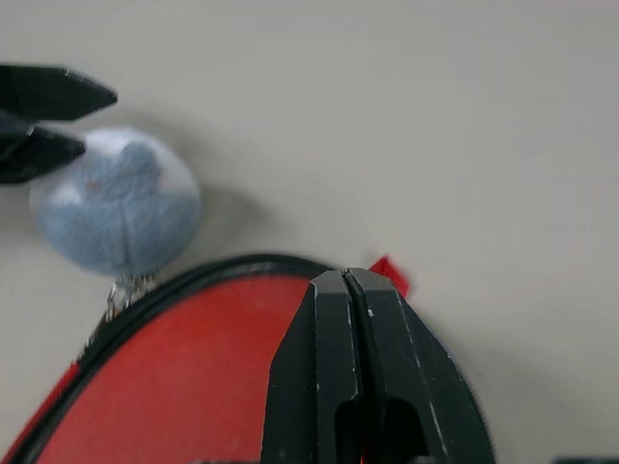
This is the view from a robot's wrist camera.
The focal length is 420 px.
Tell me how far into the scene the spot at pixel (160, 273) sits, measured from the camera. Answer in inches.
About 8.8 in.
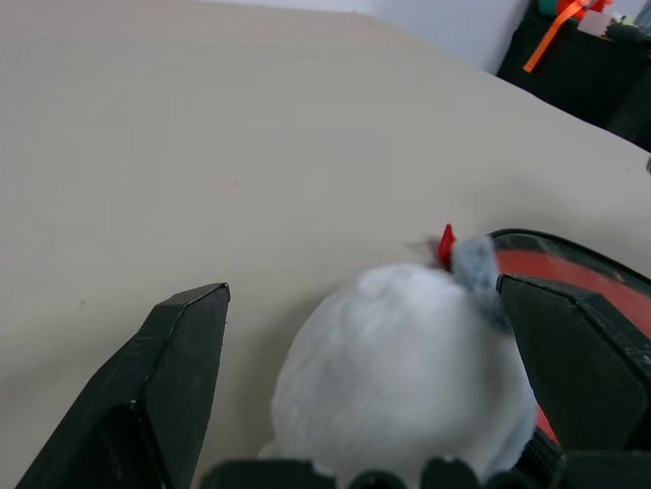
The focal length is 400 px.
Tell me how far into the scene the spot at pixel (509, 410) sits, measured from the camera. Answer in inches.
About 3.6 in.
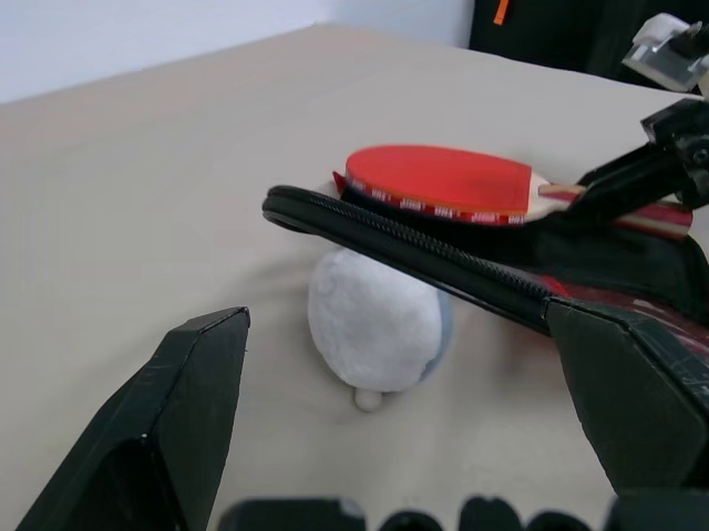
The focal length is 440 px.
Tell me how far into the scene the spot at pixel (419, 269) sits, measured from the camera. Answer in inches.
About 4.6 in.
